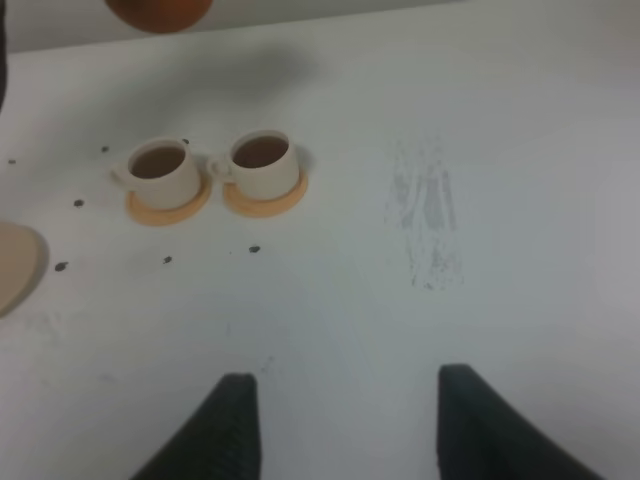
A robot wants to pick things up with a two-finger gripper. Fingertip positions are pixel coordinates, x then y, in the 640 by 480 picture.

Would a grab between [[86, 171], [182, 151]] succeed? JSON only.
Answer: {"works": false, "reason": "slips"}

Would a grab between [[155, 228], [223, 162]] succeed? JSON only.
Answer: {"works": false, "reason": "slips"}

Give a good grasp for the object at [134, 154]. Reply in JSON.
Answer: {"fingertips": [[115, 196], [205, 171]]}

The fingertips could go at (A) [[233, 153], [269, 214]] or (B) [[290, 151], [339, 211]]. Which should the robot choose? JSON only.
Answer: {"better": "A", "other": "slips"}

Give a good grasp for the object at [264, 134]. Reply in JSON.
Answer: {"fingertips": [[243, 205], [303, 155]]}

